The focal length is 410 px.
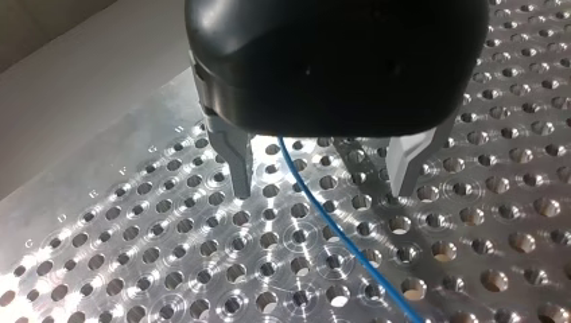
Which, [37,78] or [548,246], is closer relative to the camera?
[548,246]

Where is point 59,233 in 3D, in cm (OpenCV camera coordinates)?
(-12.0, 3.1, 21.3)

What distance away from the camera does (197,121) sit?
24.8 centimetres

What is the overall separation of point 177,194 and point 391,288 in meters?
0.118

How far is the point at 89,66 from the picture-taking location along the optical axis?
179.8cm

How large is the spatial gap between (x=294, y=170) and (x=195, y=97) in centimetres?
10.0

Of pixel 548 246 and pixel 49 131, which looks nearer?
pixel 548 246

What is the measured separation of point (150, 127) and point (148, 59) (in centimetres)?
161.4

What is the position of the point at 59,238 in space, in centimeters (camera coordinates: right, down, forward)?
(-11.8, 3.3, 21.1)

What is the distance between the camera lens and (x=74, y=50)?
6.347 feet

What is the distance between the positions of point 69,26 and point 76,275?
2.308 metres

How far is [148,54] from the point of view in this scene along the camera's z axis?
174.9 centimetres

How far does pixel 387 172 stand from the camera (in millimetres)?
190

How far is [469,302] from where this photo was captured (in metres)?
0.145

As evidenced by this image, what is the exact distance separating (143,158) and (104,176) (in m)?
0.024

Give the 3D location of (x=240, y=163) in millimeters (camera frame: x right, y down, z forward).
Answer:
(-18, -4, 151)

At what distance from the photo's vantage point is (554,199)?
16.2 centimetres

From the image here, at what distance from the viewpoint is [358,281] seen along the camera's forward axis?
0.159 metres

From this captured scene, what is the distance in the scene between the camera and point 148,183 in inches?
8.79

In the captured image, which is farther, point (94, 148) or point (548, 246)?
point (94, 148)

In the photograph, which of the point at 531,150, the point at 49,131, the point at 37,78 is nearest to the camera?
the point at 531,150

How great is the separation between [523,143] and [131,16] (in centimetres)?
218.2

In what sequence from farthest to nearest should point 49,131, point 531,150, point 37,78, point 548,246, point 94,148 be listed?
point 37,78 > point 49,131 > point 94,148 > point 531,150 > point 548,246
